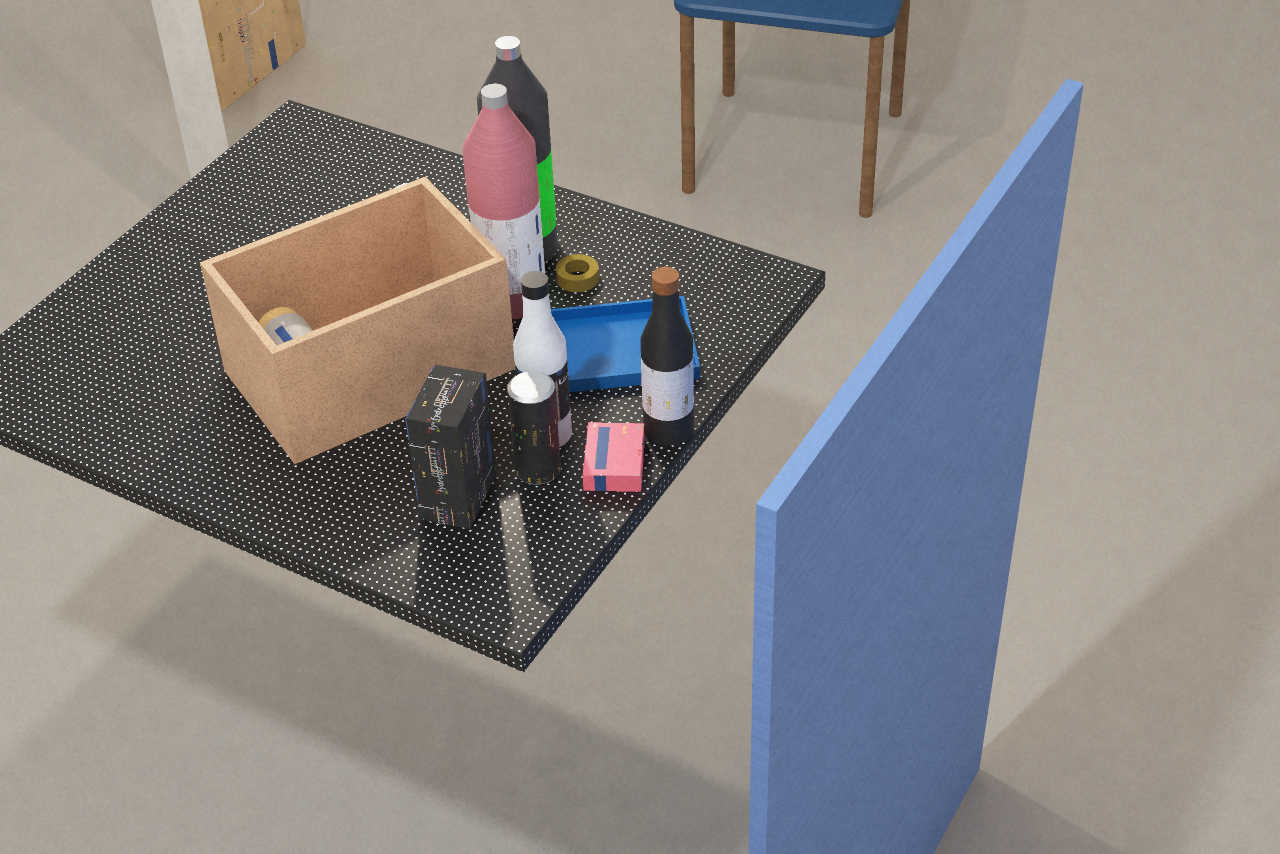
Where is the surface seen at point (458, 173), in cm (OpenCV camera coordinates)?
(-25.2, -35.1, 268.6)

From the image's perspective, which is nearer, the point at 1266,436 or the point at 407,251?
the point at 407,251

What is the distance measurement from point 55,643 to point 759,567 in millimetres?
1863

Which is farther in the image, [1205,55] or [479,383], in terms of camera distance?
[1205,55]

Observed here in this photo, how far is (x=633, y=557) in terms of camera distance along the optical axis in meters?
3.344

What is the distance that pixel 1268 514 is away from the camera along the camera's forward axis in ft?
11.089

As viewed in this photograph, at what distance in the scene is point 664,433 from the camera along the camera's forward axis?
2.260 m

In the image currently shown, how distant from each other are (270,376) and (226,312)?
0.382 ft

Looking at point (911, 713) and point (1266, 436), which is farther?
point (1266, 436)

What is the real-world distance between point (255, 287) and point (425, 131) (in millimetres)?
2042

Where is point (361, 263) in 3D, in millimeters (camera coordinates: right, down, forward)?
(-345, -202, 2401)

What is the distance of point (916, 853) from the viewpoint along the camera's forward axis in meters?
2.766

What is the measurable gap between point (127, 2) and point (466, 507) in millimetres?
3026

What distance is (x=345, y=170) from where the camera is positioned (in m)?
2.699

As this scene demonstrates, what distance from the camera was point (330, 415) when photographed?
2.254 meters

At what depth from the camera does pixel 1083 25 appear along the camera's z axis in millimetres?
4564

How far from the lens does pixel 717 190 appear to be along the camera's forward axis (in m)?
4.121
